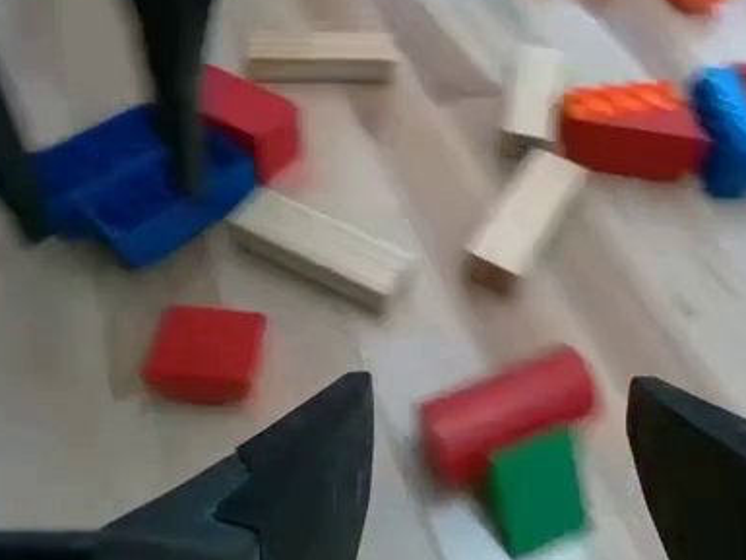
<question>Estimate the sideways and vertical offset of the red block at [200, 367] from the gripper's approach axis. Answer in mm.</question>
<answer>98 left, 44 down</answer>
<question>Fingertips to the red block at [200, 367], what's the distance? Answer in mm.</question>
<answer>145</answer>
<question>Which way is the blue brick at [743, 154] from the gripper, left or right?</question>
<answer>right</answer>
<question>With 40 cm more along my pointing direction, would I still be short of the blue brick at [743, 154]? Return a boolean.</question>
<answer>false</answer>
